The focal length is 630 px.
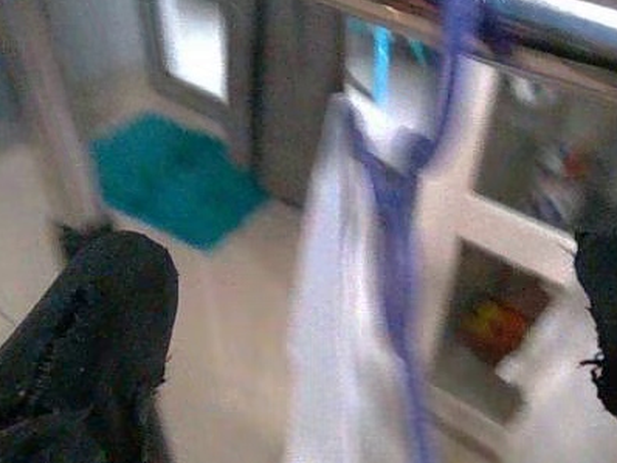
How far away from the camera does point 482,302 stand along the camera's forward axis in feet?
3.35

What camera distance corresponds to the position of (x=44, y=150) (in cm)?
27.9

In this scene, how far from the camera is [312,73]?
41.14 inches

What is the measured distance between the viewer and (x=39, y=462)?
62 mm

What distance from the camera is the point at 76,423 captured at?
0.07 meters

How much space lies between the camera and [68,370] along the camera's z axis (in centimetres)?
6.9

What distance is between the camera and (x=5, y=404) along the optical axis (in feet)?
0.20

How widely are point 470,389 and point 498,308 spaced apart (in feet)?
0.47

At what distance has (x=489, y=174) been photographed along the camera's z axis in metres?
0.70

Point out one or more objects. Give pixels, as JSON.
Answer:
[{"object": "purple hanger", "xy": [408, 161]}]

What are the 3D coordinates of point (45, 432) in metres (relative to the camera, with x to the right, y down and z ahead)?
(-0.026, 0.020, 0.063)

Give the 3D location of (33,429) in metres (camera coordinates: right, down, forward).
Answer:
(-0.027, 0.019, 0.063)

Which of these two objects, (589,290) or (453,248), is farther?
(453,248)

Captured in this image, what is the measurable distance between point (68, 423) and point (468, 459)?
3.233ft

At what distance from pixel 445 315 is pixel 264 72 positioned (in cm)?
54.2

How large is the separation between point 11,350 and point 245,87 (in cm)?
113.2
